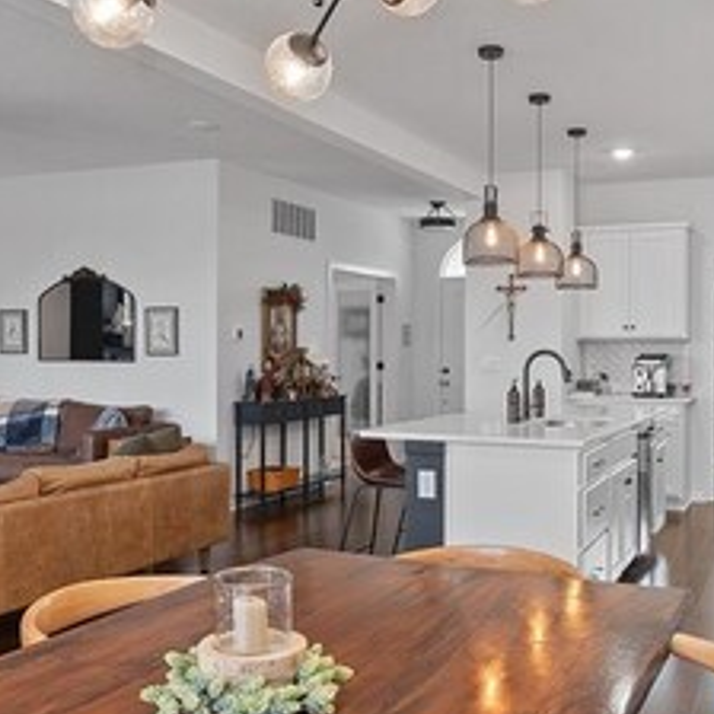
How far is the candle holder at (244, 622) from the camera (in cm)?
151.0
